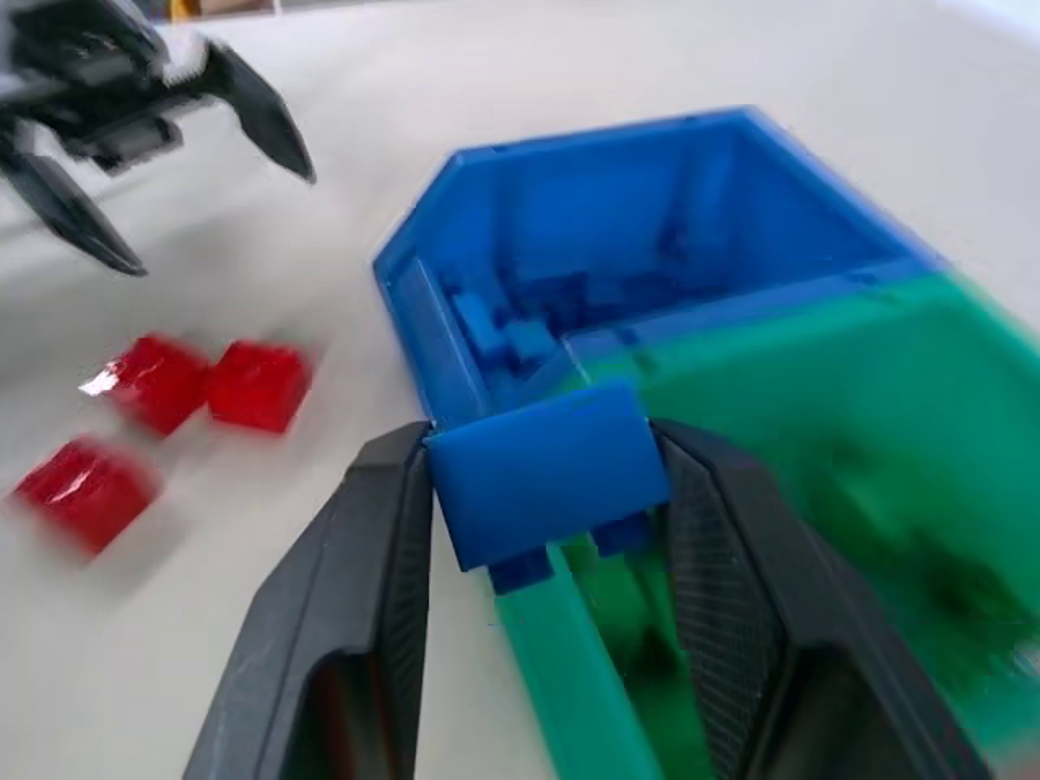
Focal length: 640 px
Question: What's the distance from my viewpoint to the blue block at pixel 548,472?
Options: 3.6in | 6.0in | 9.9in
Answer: 3.6in

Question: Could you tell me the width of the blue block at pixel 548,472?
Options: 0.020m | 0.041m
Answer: 0.020m

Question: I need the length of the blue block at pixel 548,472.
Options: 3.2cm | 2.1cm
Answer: 3.2cm

